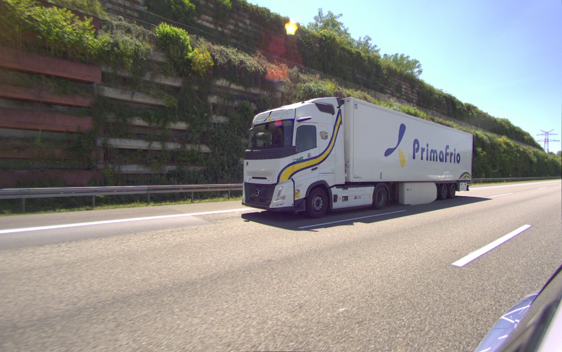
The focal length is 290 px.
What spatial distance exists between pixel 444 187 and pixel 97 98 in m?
18.5

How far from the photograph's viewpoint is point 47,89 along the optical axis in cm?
1293

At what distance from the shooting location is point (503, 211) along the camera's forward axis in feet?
36.0

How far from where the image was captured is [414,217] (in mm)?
9460

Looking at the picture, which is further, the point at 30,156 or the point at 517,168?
the point at 517,168

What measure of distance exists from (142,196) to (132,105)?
5.29 meters

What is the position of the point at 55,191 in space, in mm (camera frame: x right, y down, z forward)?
(-7774, 634, 10175)

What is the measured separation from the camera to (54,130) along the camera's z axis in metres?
13.3

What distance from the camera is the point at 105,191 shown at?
36.5 feet

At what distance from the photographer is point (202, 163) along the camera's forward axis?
17101mm

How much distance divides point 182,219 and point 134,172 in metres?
7.91

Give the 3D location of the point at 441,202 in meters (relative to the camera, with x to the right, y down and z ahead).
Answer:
(7.88, 1.39, 13.91)

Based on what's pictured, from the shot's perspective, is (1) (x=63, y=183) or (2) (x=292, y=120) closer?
(2) (x=292, y=120)

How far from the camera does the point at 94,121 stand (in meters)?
13.9

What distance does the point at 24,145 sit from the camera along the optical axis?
12.1m

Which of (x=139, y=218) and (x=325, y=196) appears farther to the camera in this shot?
(x=325, y=196)

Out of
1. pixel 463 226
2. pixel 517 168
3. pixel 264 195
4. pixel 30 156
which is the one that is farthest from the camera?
pixel 517 168

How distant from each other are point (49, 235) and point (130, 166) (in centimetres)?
864

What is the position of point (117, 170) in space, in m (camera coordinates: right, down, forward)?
(-7.85, -0.10, 14.29)

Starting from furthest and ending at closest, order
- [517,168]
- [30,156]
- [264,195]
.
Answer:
[517,168] → [30,156] → [264,195]

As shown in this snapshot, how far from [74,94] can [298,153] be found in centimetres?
1157

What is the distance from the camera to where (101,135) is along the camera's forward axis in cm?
1401

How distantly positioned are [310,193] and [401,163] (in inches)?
226
